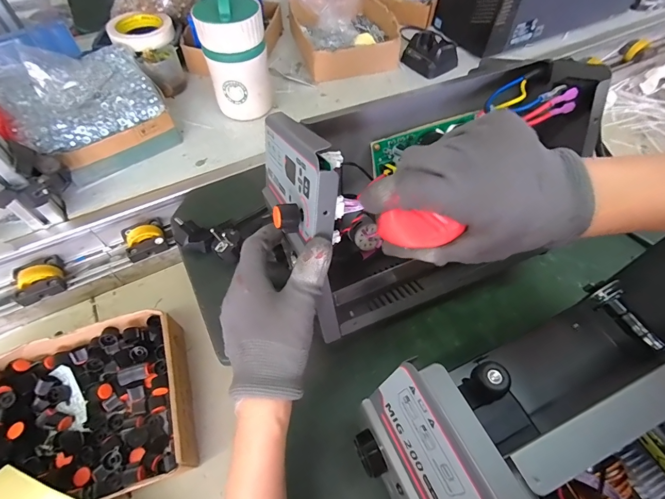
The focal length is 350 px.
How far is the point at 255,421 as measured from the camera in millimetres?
233

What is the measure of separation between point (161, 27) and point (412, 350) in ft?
2.269

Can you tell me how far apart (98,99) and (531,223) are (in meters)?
0.588

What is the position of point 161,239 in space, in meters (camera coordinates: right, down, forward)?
(-0.240, -0.013, 0.498)

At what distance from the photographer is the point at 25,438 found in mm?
388

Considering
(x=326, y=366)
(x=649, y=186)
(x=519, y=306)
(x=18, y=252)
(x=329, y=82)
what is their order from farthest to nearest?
(x=329, y=82) → (x=18, y=252) → (x=519, y=306) → (x=326, y=366) → (x=649, y=186)

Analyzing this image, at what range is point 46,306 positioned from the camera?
47.8cm

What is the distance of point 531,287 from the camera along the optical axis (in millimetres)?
408

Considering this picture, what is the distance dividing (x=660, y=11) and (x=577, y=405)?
1017 mm

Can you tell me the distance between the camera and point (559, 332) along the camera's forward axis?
1.259 feet

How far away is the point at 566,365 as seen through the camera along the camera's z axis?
37.2 cm

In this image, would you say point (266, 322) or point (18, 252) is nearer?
point (266, 322)

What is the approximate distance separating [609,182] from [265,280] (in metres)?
0.236

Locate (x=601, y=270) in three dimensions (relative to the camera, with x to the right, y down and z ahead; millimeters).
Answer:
(336, 27, 441)

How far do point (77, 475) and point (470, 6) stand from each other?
3.105 feet

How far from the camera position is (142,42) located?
0.618 m

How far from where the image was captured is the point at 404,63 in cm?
69.9

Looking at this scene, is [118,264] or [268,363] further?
[118,264]

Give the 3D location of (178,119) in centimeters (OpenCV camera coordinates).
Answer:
(-26.3, -22.2, 60.4)

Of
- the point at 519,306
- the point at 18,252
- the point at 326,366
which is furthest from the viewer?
the point at 18,252

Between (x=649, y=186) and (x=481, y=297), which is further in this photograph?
(x=481, y=297)

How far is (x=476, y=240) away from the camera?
211mm

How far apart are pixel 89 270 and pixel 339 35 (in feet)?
1.951
